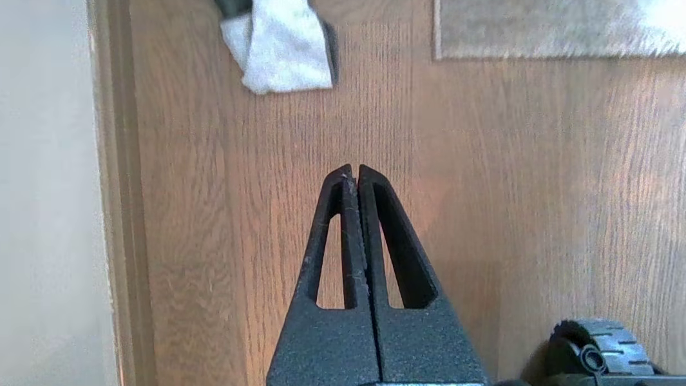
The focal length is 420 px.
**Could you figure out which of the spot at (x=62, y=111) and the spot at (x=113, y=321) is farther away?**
The spot at (x=113, y=321).

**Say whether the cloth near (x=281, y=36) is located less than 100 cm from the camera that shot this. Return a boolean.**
True

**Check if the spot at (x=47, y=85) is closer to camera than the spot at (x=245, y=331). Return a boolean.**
True

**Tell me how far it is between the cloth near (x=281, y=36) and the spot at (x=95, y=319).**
About 39.9 cm.

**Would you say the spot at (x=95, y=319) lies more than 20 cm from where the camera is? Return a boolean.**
True

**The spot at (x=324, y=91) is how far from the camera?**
About 56.2 cm.

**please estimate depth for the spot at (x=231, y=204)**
About 56.8 cm.

